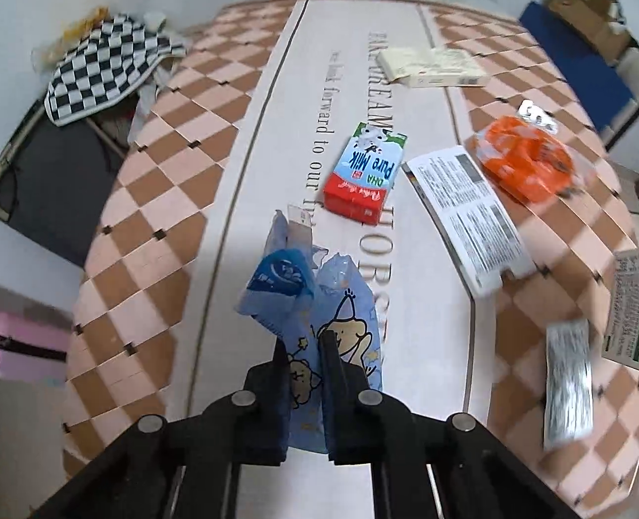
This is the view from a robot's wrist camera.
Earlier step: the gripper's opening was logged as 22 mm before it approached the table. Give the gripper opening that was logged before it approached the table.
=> The logged gripper opening was 22 mm.
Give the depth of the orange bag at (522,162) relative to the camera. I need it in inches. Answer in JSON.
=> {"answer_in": 10.6}
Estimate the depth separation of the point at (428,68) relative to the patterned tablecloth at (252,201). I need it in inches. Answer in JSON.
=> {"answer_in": 2.2}
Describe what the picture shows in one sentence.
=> A black two-fingered gripper is at a crumpled blue plastic packet with cartoon drawings, above a table with a brown and cream diamond pattern that also holds a red and blue carton, printed white items and an orange item in clear plastic.
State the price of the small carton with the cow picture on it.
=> I can't tell its price from the photo.
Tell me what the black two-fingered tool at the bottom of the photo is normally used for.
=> It is normally used for grasping and moving objects.
